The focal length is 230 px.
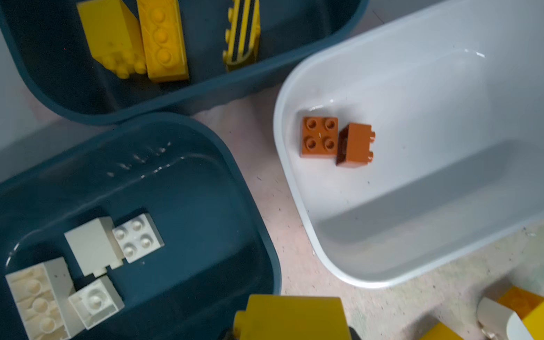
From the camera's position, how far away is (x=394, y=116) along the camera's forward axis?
0.755ft

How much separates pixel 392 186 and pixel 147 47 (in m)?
0.252

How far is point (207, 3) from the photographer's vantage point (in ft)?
0.785

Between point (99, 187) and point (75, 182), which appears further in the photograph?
point (99, 187)

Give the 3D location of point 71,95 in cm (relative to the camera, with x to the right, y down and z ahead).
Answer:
(-15.3, -5.2, 19.7)

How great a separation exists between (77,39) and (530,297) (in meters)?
0.478

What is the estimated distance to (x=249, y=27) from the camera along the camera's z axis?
204 millimetres

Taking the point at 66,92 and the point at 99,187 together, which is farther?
the point at 99,187

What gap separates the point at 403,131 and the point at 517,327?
0.655ft

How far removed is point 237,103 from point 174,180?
0.089m

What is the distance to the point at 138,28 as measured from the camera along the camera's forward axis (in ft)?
0.745

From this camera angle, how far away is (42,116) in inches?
9.24

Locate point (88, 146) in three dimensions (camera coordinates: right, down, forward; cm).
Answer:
(-12.0, -1.3, 16.5)

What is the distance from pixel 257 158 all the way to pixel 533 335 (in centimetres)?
30.2

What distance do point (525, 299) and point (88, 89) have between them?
44.6 centimetres

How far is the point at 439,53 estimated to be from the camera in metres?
0.224

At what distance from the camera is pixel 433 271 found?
0.728 ft

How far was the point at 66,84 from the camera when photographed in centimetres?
20.0

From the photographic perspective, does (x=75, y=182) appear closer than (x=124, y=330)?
Yes

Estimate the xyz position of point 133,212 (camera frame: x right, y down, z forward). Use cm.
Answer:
(-12.9, 3.9, 22.4)

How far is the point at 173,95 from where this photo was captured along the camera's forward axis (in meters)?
0.170
